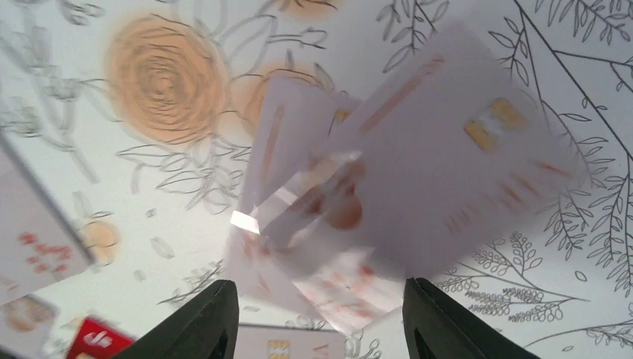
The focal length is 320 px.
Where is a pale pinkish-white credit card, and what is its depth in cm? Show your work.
Position in the image: (443, 156)
Opposite edges: (297, 287), (524, 89)
Apparent size = sqrt((524 - 297)^2 + (287 - 89)^2) = 301 px
Actual size: about 10.0 cm
Distance from the camera = focal length * actual size / apparent size = 320 * 10.0 / 301 = 10.6 cm
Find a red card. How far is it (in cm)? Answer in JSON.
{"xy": [99, 342], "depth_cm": 14.1}
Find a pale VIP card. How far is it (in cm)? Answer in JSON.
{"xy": [264, 342], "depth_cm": 13.5}
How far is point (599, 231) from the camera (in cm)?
10.8
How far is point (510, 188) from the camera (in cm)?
10.4
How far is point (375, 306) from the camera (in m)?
0.122
